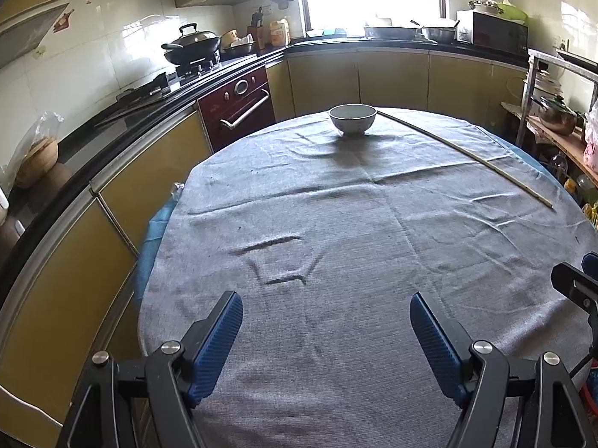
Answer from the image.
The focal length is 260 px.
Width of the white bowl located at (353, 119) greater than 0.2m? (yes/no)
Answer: No
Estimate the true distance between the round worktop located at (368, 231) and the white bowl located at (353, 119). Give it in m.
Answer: Approx. 0.306m
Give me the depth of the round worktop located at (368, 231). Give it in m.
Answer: Approx. 0.371m
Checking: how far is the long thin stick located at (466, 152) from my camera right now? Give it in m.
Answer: Approx. 0.513m
